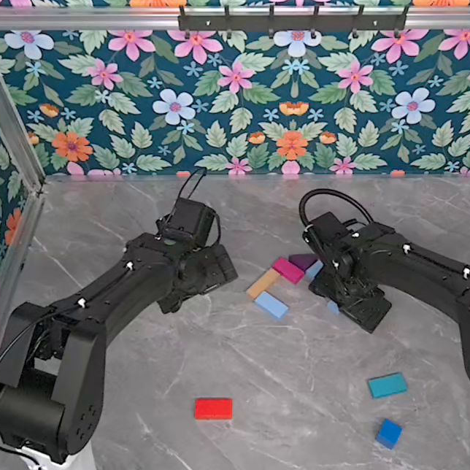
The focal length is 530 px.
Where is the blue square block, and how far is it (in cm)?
(389, 432), 86.0 cm
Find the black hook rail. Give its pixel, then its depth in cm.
(225, 21), 93.1 cm
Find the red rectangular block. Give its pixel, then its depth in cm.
(203, 409), 90.3 cm
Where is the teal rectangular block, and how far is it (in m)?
(390, 384), 0.919 m
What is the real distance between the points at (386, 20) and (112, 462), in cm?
86.5
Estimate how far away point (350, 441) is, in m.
0.862
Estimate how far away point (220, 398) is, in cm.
90.3
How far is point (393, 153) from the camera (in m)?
1.218
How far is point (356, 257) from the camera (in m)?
0.738
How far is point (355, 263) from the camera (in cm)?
74.3
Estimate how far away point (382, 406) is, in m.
0.901
